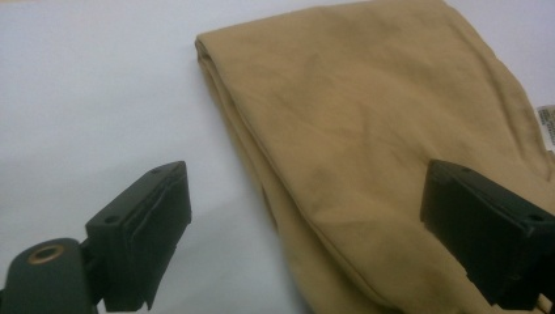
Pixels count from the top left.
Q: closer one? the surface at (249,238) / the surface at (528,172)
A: The surface at (249,238).
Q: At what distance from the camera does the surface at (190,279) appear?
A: 11.2 cm.
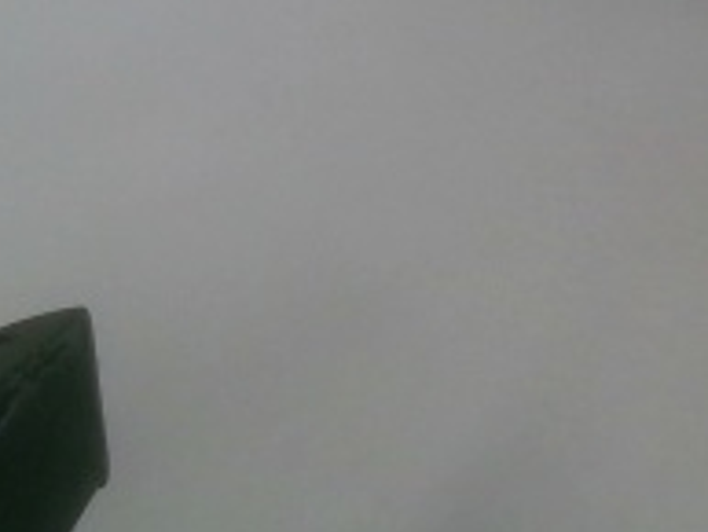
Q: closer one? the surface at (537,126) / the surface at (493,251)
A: The surface at (493,251).
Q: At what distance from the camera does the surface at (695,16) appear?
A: 31.6 cm.
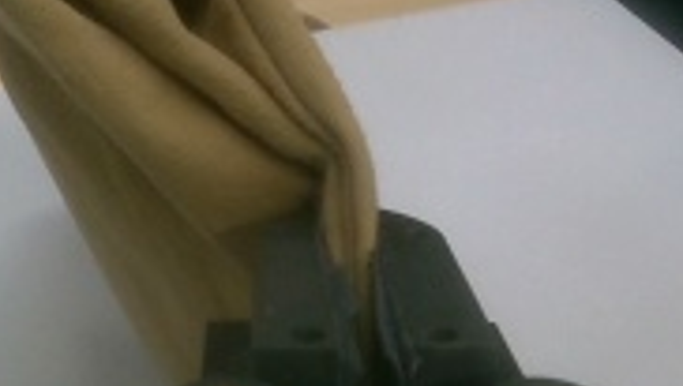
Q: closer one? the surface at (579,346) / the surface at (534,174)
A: The surface at (579,346).
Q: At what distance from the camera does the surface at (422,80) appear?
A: 41.9 cm.
